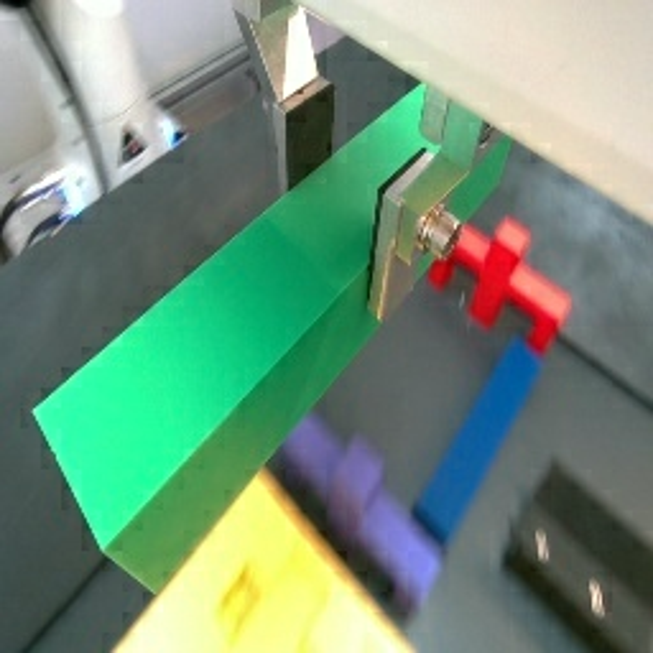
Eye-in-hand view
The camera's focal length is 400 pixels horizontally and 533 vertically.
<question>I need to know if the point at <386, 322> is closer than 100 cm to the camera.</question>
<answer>Yes</answer>
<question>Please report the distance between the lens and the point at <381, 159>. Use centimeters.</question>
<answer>Around 14.9 cm</answer>
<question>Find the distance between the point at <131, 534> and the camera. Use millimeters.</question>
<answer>Around 91 mm</answer>
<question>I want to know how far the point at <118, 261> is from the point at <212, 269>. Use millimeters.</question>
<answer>Around 298 mm</answer>
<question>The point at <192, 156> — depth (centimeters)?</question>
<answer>Around 41.0 cm</answer>
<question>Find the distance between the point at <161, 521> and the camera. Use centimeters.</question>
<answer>Around 9.8 cm</answer>
